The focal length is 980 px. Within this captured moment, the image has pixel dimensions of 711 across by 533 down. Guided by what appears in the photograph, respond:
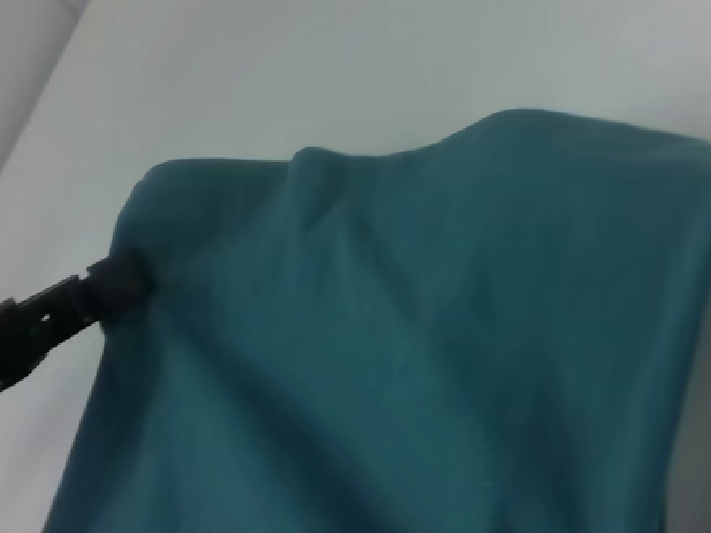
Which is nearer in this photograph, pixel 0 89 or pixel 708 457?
pixel 708 457

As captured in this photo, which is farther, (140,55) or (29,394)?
(140,55)

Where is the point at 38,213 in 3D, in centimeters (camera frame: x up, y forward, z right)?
(3.8, 70.5, -22.7)

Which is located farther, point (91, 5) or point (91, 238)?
point (91, 5)

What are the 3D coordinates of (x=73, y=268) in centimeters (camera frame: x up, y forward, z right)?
(-0.1, 60.6, -17.4)

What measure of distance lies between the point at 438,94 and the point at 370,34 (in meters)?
0.088

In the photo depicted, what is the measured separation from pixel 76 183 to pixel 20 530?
0.912 ft

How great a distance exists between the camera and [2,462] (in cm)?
53.2

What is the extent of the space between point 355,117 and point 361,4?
8.8 cm

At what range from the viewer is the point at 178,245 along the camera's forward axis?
13.79 inches

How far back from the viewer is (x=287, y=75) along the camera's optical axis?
1.745ft

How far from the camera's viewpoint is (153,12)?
29.84 inches

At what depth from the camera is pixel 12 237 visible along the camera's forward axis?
718 mm

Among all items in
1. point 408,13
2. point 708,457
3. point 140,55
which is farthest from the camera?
point 140,55

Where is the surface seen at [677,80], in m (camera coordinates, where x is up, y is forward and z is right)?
(0.060, 0.320, 0.103)

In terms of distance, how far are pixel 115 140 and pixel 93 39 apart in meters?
0.203

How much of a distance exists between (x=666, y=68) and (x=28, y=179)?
561mm

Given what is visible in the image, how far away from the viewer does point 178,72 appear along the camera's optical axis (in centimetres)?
65.2

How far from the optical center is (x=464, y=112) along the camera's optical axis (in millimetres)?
395

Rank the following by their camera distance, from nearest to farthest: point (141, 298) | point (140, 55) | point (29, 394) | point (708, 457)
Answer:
1. point (708, 457)
2. point (141, 298)
3. point (29, 394)
4. point (140, 55)

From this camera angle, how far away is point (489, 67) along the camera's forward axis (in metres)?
0.400

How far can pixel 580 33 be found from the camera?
1.213 feet

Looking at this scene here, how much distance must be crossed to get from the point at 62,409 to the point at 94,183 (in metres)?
0.193
